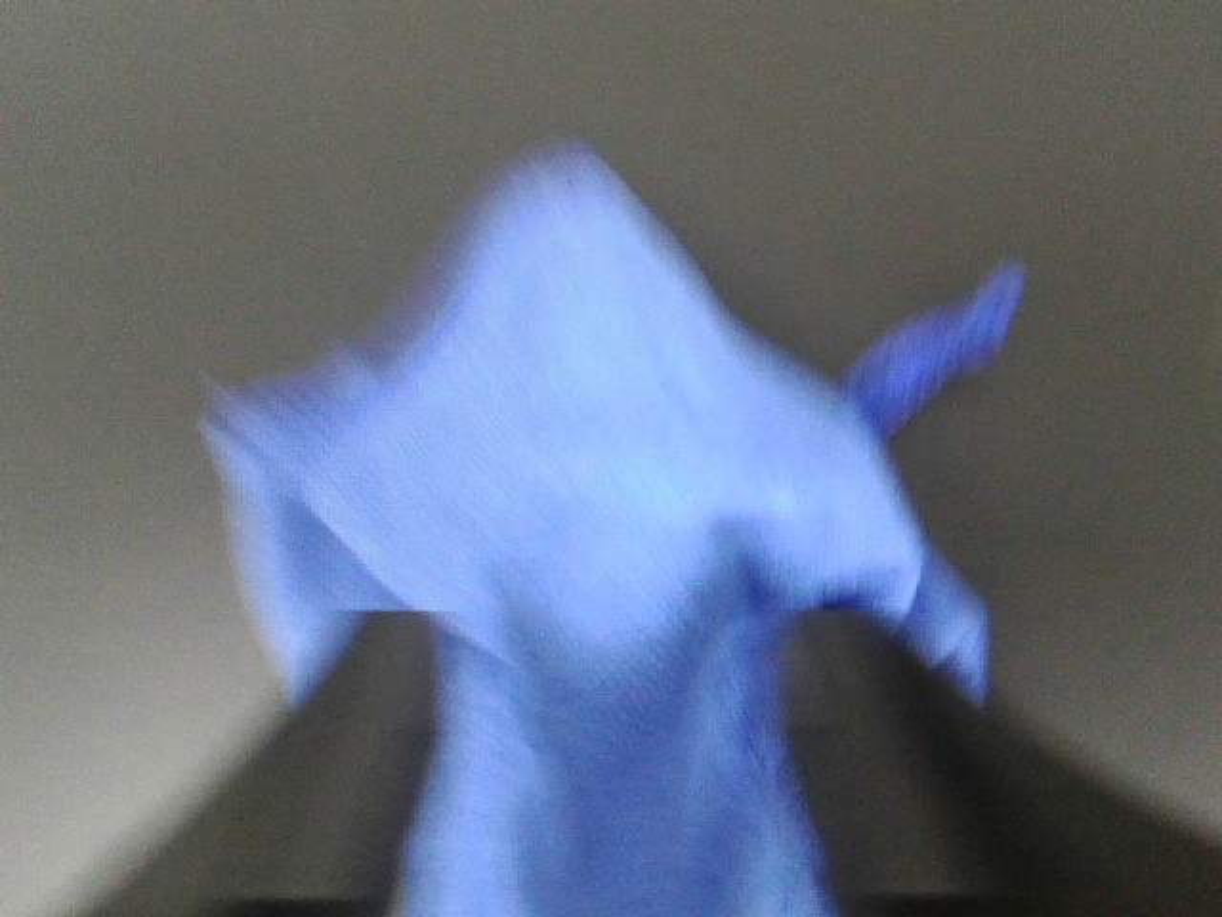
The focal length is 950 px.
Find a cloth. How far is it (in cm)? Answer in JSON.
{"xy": [611, 575], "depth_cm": 18.8}
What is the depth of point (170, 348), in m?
0.238
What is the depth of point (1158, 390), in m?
0.199
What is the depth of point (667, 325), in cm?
20.5
